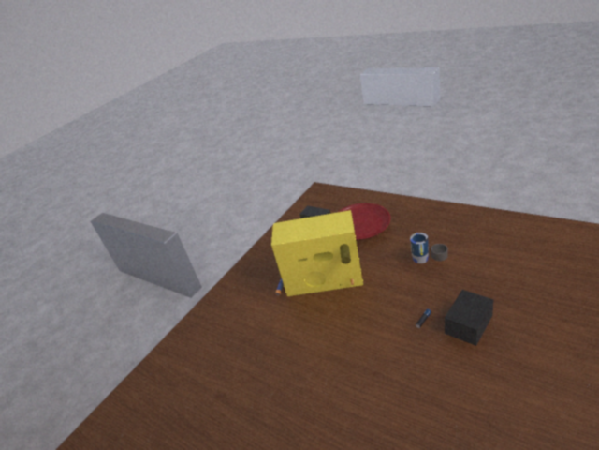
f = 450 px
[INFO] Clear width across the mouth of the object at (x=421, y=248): 2.9 cm
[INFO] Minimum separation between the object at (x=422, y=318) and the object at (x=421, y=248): 13.8 cm
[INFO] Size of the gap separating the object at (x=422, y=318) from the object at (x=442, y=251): 14.9 cm
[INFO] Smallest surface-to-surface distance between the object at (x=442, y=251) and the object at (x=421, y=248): 0.7 cm
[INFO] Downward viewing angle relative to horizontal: 35 deg
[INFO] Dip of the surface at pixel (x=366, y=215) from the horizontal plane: 2 deg
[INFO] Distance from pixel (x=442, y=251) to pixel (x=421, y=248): 6.6 cm
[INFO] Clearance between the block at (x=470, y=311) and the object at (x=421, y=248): 13.9 cm
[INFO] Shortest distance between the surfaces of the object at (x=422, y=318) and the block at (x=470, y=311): 4.1 cm
